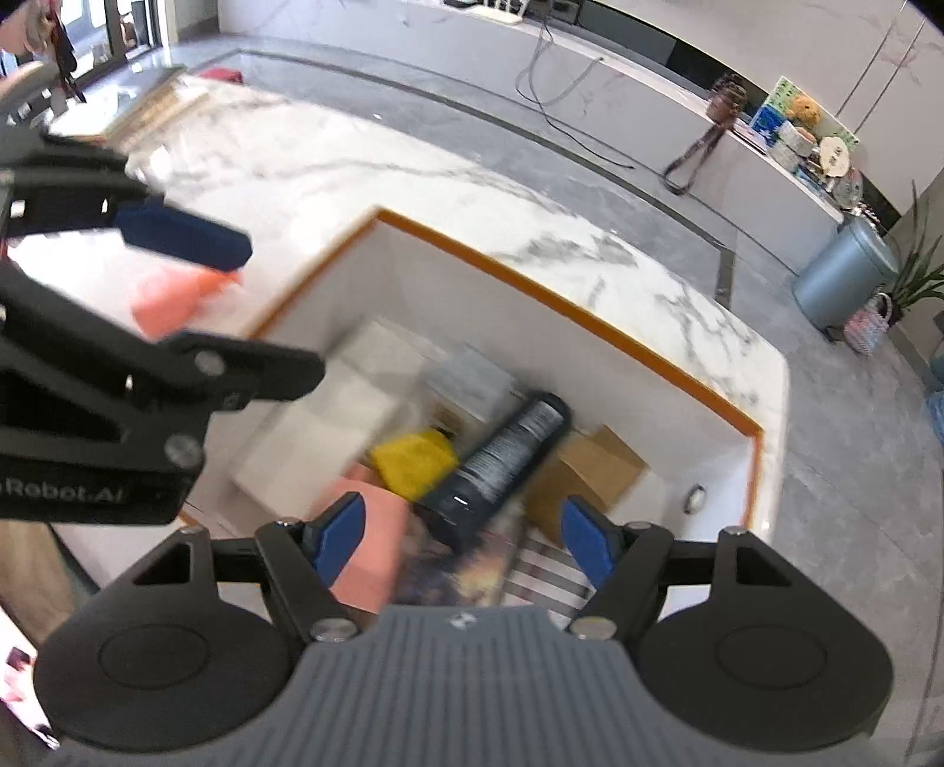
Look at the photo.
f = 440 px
Is the black can near (502, 461) too wide to be grasped by fingers that can open only to 3 cm? Return a boolean. -> true
Which way along the image's horizontal axis does the white box near (336, 413) need to go to meet the black can near (502, 461)? Reply with left or right. -> right
When the striped case near (548, 578) is moved to the white box near (336, 413), is the motion up or down in the image? -> up
If the white box near (336, 413) stays put, which way does the brown cardboard box near (596, 471) go to reach it, right or left? -> left
